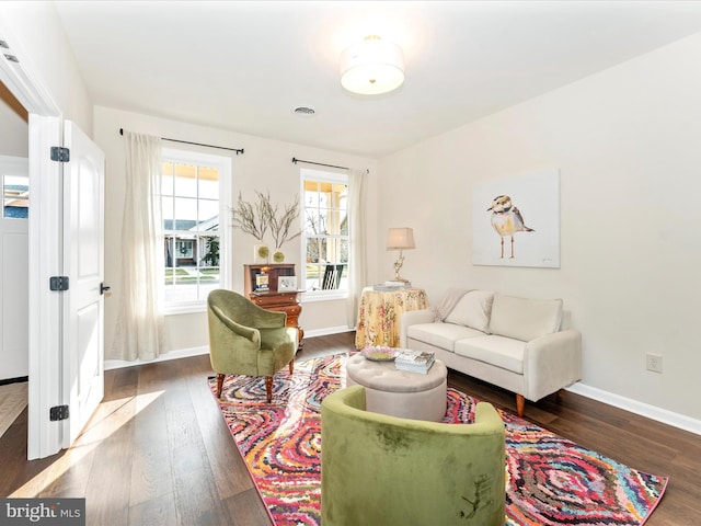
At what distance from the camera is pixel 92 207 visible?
100 inches

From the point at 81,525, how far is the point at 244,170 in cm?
361

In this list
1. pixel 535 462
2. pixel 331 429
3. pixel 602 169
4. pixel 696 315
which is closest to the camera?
pixel 331 429

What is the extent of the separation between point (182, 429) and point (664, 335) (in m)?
3.52

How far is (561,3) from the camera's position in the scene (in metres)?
2.05

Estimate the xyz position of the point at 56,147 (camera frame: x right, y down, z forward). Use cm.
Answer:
(-175, -69, 204)

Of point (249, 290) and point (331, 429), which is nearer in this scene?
point (331, 429)

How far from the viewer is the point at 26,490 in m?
1.74

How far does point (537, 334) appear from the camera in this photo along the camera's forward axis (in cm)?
288

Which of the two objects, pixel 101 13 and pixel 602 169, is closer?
pixel 101 13

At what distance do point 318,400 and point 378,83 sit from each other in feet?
8.01

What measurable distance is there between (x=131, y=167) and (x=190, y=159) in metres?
0.68

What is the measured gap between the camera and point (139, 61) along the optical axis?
2.68m

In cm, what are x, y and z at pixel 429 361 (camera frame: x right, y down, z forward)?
(57, 70, 246)

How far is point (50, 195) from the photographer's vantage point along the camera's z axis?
2.01 m

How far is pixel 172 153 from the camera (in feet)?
13.0

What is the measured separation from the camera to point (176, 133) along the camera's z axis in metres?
3.88

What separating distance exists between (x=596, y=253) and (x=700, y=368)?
1016 millimetres

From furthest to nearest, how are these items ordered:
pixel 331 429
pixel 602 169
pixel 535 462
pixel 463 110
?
pixel 463 110, pixel 602 169, pixel 535 462, pixel 331 429

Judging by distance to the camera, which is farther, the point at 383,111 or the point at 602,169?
the point at 383,111

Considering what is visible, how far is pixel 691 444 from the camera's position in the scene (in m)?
2.21

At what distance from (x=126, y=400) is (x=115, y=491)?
1.22 meters

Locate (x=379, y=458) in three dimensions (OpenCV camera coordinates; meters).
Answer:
(0.09, 0.62, 1.08)
